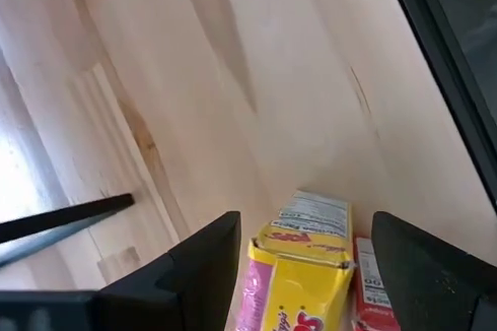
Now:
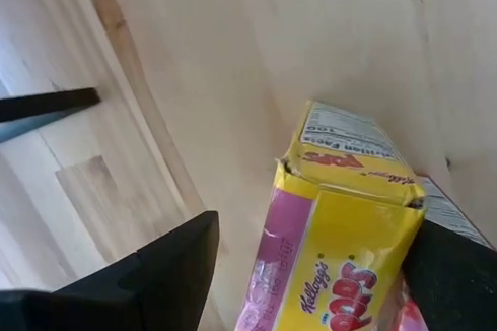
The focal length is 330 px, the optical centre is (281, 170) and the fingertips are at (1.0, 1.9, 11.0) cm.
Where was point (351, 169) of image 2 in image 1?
[301, 243]
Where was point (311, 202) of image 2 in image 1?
[272, 267]
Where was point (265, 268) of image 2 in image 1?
[244, 319]
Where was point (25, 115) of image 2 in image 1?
[79, 218]
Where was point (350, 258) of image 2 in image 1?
[302, 308]
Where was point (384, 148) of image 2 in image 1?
[336, 227]
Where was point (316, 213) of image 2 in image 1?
[276, 275]
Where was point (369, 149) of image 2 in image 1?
[322, 229]
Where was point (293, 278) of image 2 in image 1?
[264, 326]
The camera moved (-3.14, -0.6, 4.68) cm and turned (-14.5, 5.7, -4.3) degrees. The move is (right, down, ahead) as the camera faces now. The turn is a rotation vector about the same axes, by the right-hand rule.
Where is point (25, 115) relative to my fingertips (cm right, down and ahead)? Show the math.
In image 1: (79, 218)
Lens distortion: small
With the camera's turn undone = (79, 218) rotated by (14.5, -5.7, 4.3) degrees = (30, 117)
Shift in x = 30 - 25 = 5 px, too small to triangulate
Depth: about 17.7 cm
Right of the camera: about -13.9 cm
Down from the camera: about -3.0 cm
Offset = (right, down, depth) - fingertips = (-13.9, -3.0, 17.7) - (1.0, 1.9, 11.0) = (-14.9, -4.9, 6.7) cm
If I closed now, would that point be between the fingertips? no
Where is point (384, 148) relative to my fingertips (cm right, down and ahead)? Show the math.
In image 1: (336, 227)
Lens distortion: small
With the camera's turn undone = (336, 227) rotated by (14.5, -5.7, 4.3) degrees = (301, 145)
Shift in x = 301 - 384 = -83 px
Pixels from centre = 301 - 281 = 20 px
Depth = (focal length * move right - pixels from centre * move ahead) / shift = (330 * (-3.14) - 20 * 4.68) / (-83) = (-1036.2 - 93.6) / (-83) = -1129.8 / (-83) = 13.6 cm
Right of the camera = (x - centre x) * depth / focal length = (384 - 281) * 13.6 / 330 = 4.2 cm
Down from the camera = (y - centre y) * depth / focal length = (148 - 170) * 13.6 / 330 = -0.9 cm
Offset = (right, down, depth) - fingertips = (4.2, -0.9, 13.6) - (1.0, 1.9, 11.0) = (3.2, -2.8, 2.6) cm
If I closed now, would that point be between the fingertips? no
